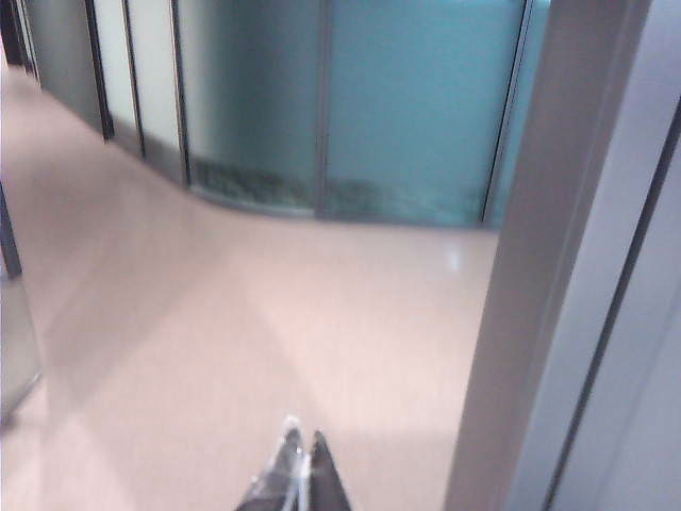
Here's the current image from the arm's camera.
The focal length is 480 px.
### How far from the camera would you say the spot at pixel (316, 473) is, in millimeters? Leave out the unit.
83

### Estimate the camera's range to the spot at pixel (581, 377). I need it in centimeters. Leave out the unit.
25.4

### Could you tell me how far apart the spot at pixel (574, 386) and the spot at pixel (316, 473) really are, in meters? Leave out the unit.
0.216

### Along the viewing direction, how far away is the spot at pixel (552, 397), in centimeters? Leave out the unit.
25.8

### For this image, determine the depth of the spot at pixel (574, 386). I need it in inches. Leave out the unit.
10.1

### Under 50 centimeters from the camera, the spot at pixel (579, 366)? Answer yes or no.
yes

